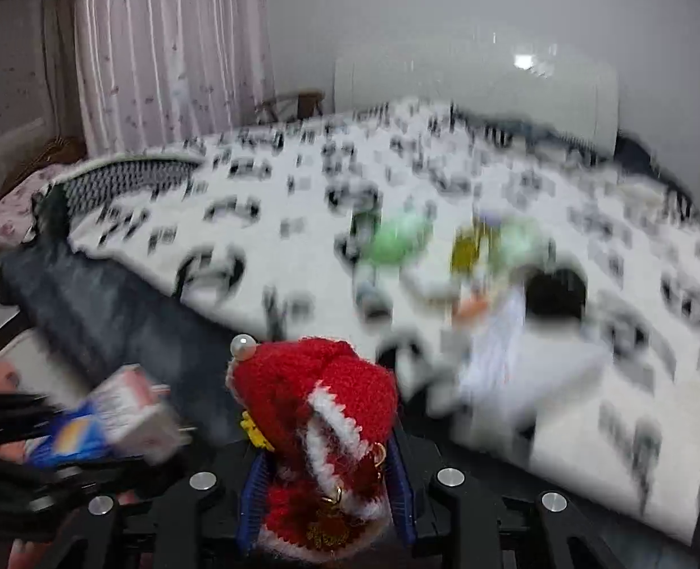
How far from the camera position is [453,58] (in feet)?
5.672

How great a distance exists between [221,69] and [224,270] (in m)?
2.120

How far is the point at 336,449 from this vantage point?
96 millimetres

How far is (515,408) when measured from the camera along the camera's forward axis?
0.195 meters

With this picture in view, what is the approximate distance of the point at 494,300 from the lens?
0.967ft

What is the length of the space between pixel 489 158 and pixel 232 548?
872mm

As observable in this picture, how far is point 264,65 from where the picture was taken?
7.326ft

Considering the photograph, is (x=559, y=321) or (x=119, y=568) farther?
(x=559, y=321)

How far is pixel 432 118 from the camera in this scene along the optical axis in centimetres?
107.8

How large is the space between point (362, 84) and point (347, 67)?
0.577 feet

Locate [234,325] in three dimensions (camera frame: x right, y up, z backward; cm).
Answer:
(-9.5, -3.3, -27.6)

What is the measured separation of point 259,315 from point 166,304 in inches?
4.32

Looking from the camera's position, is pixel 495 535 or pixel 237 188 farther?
pixel 237 188

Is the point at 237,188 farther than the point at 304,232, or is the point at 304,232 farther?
the point at 237,188

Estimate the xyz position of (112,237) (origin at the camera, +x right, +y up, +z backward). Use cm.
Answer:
(-36.8, 8.5, -45.2)

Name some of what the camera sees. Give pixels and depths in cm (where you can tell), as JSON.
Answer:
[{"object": "knitted ornament", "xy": [320, 435], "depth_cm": 9.8}, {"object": "headboard", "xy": [473, 88], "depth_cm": 173.8}, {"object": "bed", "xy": [638, 333]}, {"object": "curtain", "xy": [166, 37]}]

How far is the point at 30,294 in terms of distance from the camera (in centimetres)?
48.3

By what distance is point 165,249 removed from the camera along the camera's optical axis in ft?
1.329
